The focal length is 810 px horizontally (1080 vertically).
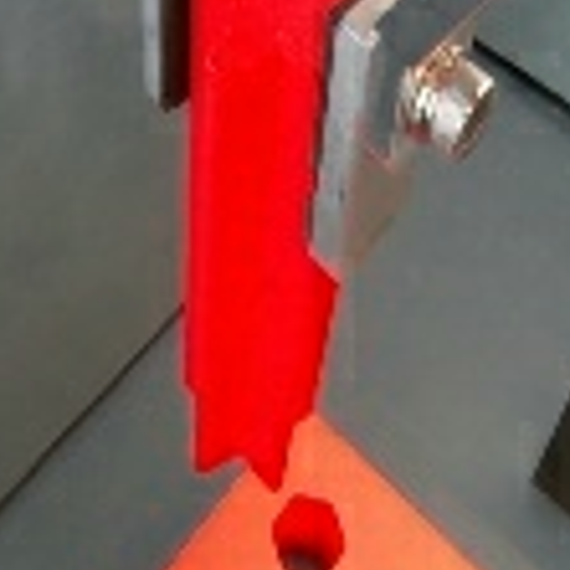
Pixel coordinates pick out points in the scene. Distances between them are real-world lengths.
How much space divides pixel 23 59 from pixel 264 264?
31.9 centimetres

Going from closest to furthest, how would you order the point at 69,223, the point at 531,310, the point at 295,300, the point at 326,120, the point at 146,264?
the point at 326,120, the point at 295,300, the point at 69,223, the point at 146,264, the point at 531,310

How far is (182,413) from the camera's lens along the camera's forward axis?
0.475 metres

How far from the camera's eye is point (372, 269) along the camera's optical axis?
537 millimetres

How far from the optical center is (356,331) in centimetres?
51.2

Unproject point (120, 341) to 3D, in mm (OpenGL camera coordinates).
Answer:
(-99, -26, -479)

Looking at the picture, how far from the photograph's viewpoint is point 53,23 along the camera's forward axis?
1.486 ft

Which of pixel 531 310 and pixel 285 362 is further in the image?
pixel 531 310

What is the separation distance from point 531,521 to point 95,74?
12.35 inches

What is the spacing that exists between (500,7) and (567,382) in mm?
244

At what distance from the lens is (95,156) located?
0.468m

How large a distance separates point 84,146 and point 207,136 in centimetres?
33.3

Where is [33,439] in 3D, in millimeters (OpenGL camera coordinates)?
(-143, -66, -444)

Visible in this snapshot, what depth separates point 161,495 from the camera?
44.8cm

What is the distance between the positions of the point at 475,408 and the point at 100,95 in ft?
0.862

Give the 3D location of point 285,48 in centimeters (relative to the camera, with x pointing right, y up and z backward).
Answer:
(0.0, 3.1, -14.2)

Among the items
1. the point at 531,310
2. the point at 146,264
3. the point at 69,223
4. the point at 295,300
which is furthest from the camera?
the point at 531,310

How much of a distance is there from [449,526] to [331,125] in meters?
0.354

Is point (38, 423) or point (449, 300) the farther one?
point (449, 300)

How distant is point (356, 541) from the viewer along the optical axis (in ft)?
1.276

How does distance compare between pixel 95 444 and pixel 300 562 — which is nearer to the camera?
pixel 300 562

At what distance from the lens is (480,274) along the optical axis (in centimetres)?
54.1

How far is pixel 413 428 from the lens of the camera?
480 mm
